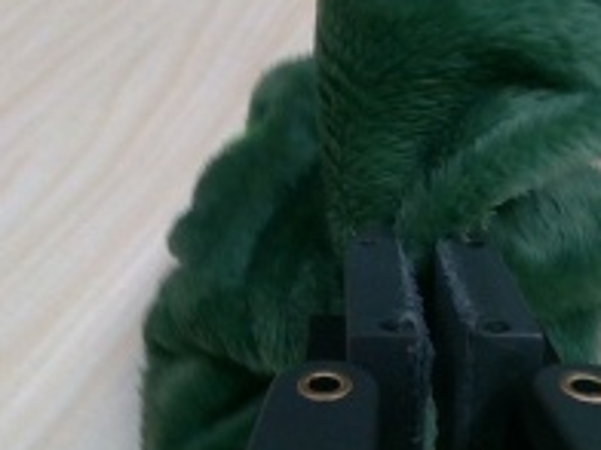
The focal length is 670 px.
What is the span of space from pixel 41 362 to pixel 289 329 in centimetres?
10.9

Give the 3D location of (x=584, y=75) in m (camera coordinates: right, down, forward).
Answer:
(0.038, -0.020, 0.086)

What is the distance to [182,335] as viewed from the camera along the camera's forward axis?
165 millimetres

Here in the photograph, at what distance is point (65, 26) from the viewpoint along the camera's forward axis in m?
0.329

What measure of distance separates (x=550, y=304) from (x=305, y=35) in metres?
0.230

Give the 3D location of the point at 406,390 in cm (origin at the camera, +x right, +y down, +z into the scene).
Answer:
(1.2, 1.8, 7.3)

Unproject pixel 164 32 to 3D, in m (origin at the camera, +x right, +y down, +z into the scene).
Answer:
(-0.063, -0.091, 0.321)

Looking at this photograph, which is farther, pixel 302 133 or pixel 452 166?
pixel 302 133

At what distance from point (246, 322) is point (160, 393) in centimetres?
3.6

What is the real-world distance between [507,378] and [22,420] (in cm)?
17.1

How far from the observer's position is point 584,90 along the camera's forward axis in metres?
0.086

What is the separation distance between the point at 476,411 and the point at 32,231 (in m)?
0.211

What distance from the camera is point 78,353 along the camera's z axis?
8.41 inches

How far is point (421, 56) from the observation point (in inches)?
3.75

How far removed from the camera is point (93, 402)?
0.665 feet

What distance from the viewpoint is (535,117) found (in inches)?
3.44

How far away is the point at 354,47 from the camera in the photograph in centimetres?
10.0

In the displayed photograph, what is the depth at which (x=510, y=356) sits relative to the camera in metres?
0.070

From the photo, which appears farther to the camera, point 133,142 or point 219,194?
point 133,142

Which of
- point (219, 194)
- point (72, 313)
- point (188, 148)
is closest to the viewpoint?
point (219, 194)

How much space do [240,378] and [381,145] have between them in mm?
82

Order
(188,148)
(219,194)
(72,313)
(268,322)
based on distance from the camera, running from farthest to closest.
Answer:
(188,148), (72,313), (219,194), (268,322)

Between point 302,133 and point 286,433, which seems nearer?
point 286,433
